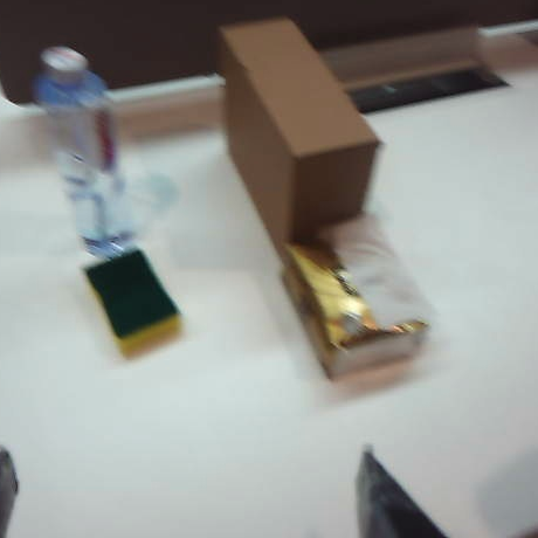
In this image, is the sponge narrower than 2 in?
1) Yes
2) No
2)

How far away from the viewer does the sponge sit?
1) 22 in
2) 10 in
1)

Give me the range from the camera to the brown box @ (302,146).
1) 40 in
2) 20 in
2)

